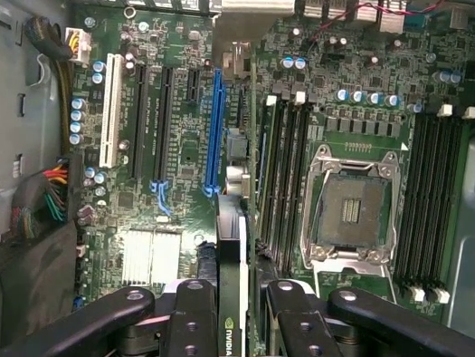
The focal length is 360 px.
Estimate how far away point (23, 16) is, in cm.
21.4
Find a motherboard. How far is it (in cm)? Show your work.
Pixel: (356, 101)
Opposite edges: (74, 146), (462, 165)
Apparent size = sqrt((462 - 74)^2 + (165 - 146)^2) = 388 px
Physical size ≈ 31.4 cm
Depth = focal length * physical size / apparent size = 360 * 31.4 / 388 = 29.1 cm
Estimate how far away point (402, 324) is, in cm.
8.4
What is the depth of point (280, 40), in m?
0.278
